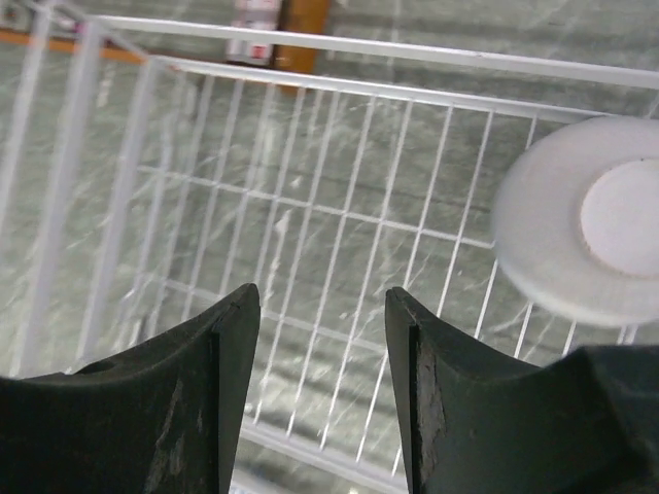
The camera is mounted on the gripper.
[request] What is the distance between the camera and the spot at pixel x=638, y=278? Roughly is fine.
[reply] 7 in.
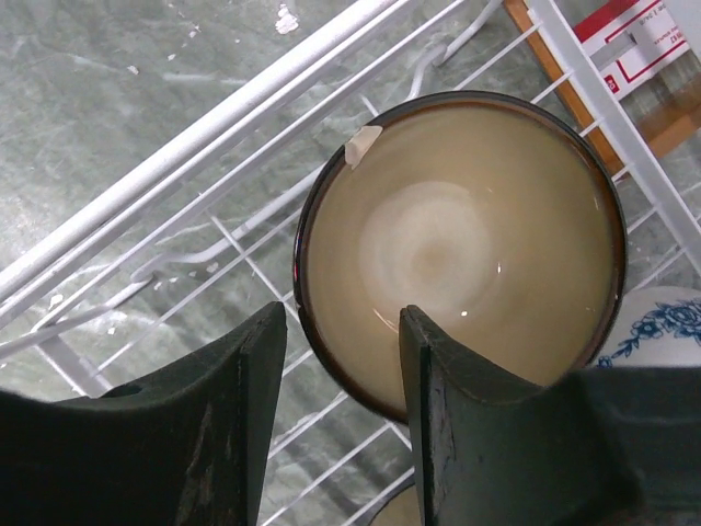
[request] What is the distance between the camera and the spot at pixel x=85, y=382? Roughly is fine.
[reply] 7 in.
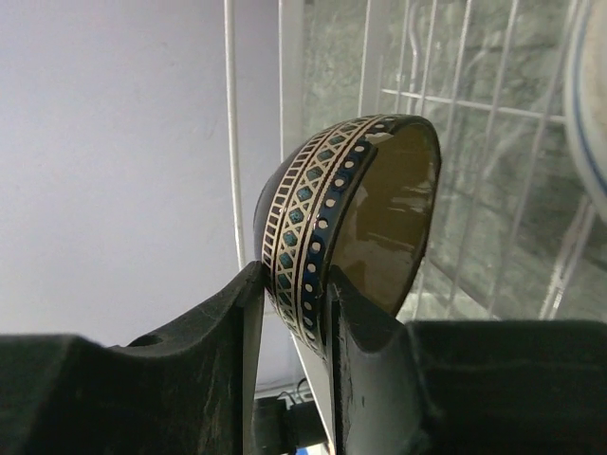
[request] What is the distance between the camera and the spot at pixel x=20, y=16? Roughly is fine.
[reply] 19 in.
